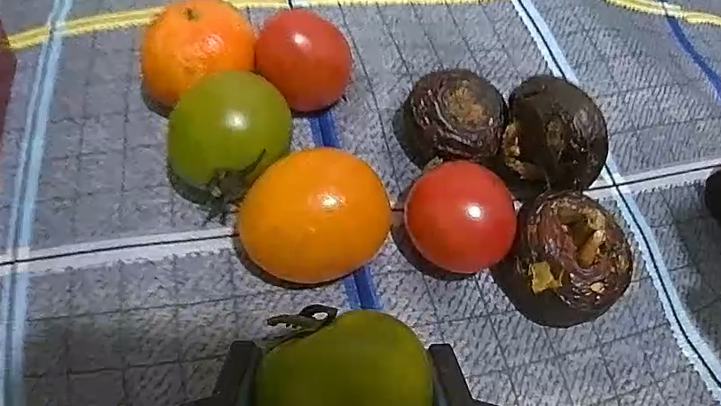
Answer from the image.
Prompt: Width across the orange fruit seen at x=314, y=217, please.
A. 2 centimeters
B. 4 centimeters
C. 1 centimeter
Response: B

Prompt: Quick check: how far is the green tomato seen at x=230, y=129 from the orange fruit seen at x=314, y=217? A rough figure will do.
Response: 3 centimeters

